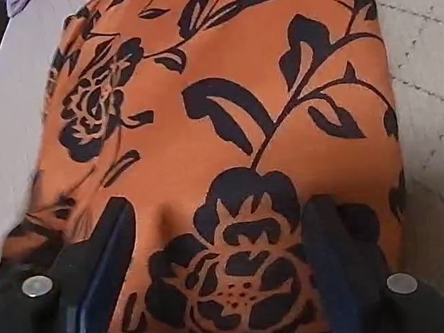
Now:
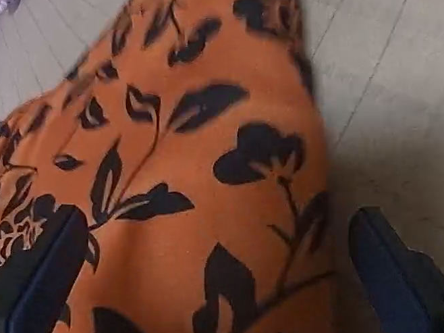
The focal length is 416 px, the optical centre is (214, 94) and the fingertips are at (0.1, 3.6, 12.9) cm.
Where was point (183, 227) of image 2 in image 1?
[268, 11]
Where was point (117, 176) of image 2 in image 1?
[205, 4]
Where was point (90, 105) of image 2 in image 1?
out of view
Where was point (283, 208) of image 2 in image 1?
out of view
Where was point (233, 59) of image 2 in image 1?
out of view
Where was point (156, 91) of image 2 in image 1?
out of view
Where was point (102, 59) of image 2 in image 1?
out of view
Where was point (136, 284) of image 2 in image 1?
[230, 55]
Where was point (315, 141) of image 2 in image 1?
out of view
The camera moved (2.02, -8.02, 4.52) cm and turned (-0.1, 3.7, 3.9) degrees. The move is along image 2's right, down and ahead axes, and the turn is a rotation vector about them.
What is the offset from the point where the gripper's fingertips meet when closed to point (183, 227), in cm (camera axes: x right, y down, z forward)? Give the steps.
Match in image 1: (268, 11)
Lens distortion: small
Corrected for the turn = (268, 11) rotated by (0.1, -3.7, -3.9) degrees = (235, 8)
Shift in y = 8 - 227 = -219 px
Pixels from centre = 8 - 94 = -86 px
Depth = (focal length * move down - pixels from centre * move ahead) / shift = (416 * (-8.02) - (-86) * 4.52) / (-219) = (-3336.32 - (-388.72)) / (-219) = -2947.6 / (-219) = 13.5 cm
Right of the camera ~ -1.0 cm
Down from the camera ~ 4.5 cm
Offset = (right, down, depth) - fingertips = (-1.0, 4.5, 13.5) - (0.1, 3.6, 12.9) = (-1.1, 0.9, 0.6) cm
Is that point where the fingertips would close? yes
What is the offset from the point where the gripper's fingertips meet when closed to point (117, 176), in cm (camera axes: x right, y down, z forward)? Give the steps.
Match in image 1: (205, 4)
Lens distortion: small
Corrected for the turn = (205, 4) rotated by (0.1, -3.7, -3.9) degrees = (172, 5)
Shift in y = 5 - 176 = -171 px
Pixels from centre = 5 - 94 = -89 px
Depth = (focal length * move down - pixels from centre * move ahead) / shift = (416 * (-8.02) - (-89) * 4.52) / (-171) = (-3336.32 - (-402.28)) / (-171) = -2934.04 / (-171) = 17.2 cm
Right of the camera = (x - centre x) * depth / focal length = (117 - 214) * 17.2 / 416 = -4.0 cm
Down from the camera = (y - centre y) * depth / focal length = (176 - 94) * 17.2 / 416 = 3.4 cm
Offset = (right, down, depth) - fingertips = (-4.0, 3.4, 17.2) - (0.1, 3.6, 12.9) = (-4.1, -0.2, 4.3) cm
Is that point where the fingertips would close? no
